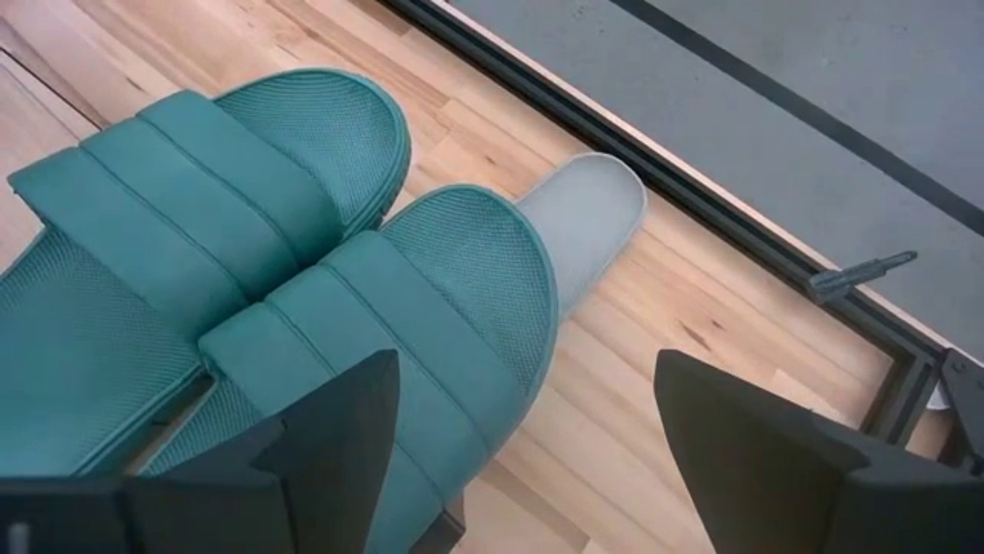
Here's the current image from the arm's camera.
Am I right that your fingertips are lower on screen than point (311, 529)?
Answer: No.
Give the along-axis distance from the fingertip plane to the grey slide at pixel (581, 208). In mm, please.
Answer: 281 mm.
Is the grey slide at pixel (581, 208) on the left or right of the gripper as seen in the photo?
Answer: Right.
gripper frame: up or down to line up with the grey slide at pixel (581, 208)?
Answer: Down.
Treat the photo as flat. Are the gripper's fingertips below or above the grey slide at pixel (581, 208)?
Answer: Below.
